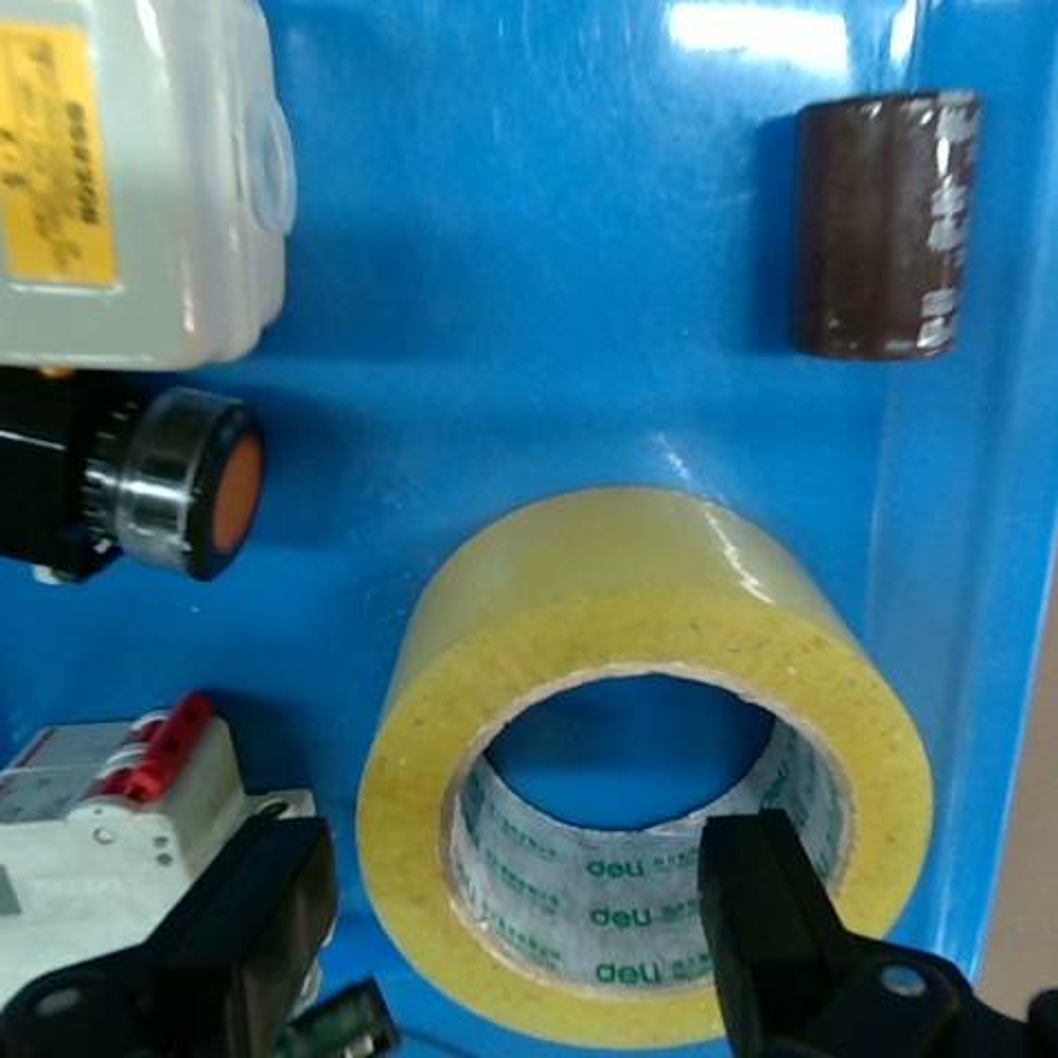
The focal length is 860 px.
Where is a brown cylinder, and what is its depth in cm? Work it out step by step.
Position in the image: (884, 223)
Endpoints: (878, 359), (889, 92)
Apparent size = sqrt((889 - 878)**2 + (359 - 92)**2) = 267 px
Real size ~ 4.3 cm
Distance from the camera = focal length * real size / apparent size = 860 * 4.3 / 267 = 13.9 cm
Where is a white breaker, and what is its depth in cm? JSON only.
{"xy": [82, 838], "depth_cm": 16.9}
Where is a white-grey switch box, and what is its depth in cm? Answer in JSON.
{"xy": [58, 177], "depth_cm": 10.8}
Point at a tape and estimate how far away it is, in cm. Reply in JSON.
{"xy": [521, 640], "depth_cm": 14.4}
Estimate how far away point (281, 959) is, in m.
0.12
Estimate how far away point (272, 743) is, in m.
0.20
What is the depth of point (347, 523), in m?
0.18
